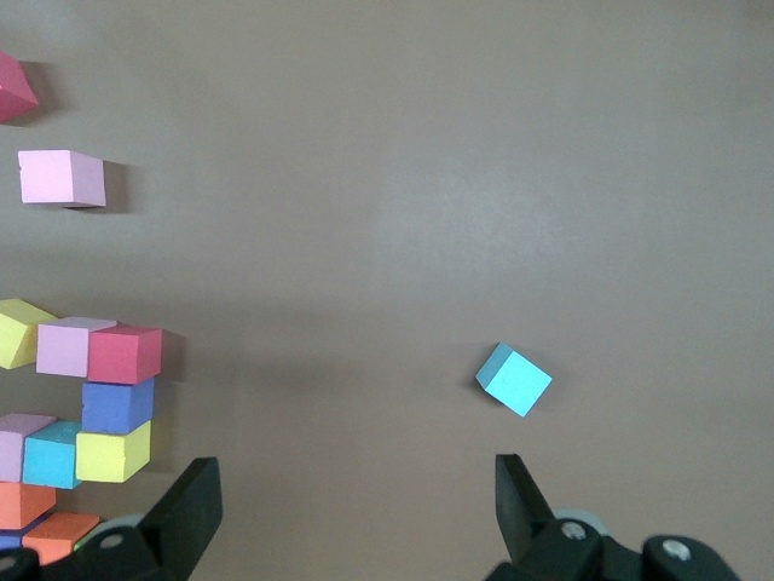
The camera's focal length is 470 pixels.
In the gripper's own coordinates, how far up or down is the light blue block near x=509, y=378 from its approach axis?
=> Down 3.4 inches.
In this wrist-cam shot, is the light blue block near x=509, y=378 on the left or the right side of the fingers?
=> Right.
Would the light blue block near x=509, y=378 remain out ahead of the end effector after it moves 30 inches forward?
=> Nope.
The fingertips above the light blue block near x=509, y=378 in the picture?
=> Nope.
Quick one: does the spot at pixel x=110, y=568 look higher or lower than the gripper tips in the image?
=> Lower.
